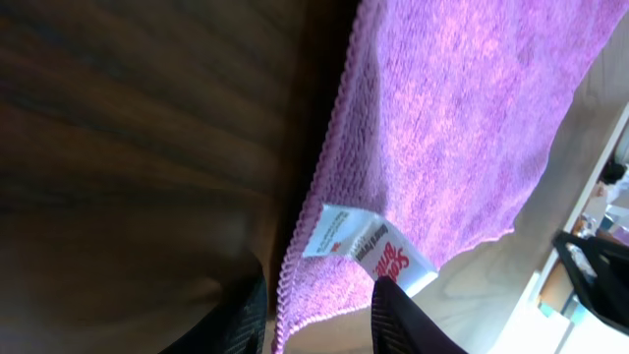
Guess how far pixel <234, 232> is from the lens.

About 8.4 cm.

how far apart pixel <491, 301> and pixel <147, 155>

roughly 53.7 cm

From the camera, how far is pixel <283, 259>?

9.4 cm from the camera.

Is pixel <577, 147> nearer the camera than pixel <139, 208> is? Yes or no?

No.

